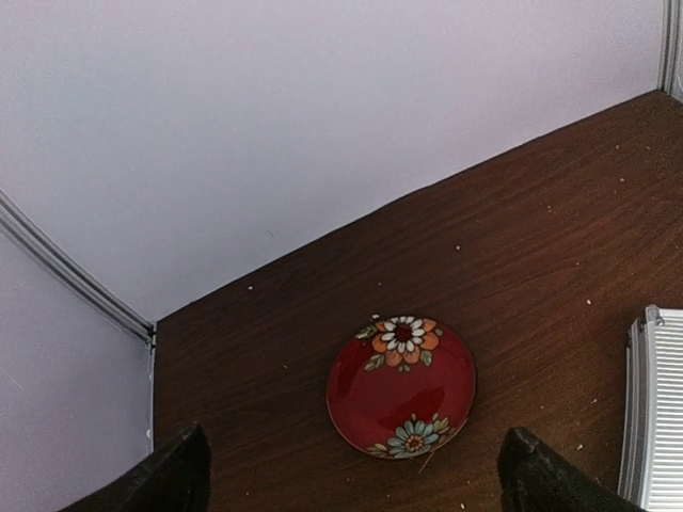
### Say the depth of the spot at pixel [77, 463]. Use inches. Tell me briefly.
The spot at pixel [77, 463] sits 12.6 in from the camera.

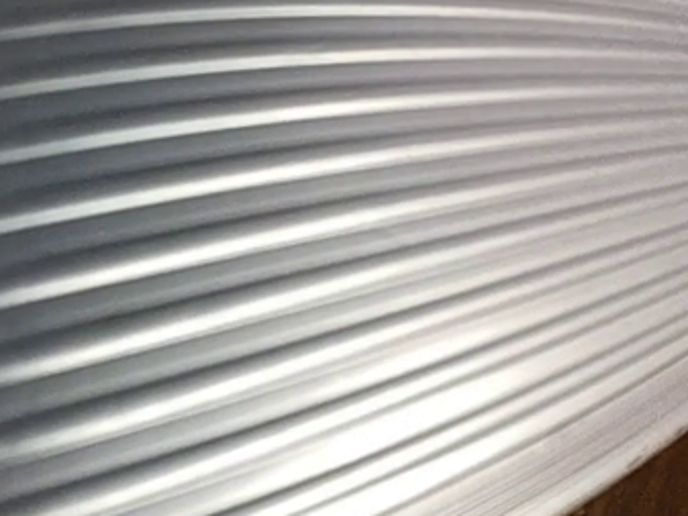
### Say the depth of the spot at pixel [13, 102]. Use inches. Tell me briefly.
The spot at pixel [13, 102] sits 1.7 in from the camera.

